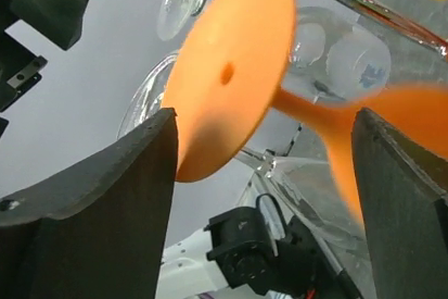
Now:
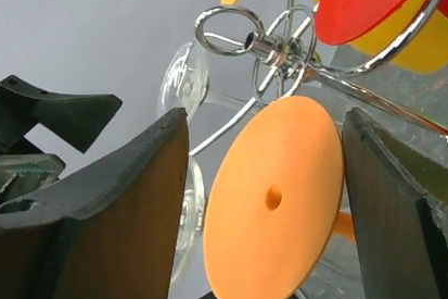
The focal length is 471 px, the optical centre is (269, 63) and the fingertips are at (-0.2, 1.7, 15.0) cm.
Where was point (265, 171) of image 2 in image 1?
[222, 49]
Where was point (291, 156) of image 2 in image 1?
[249, 34]
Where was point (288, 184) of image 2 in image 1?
[242, 61]
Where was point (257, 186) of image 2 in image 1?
[214, 64]
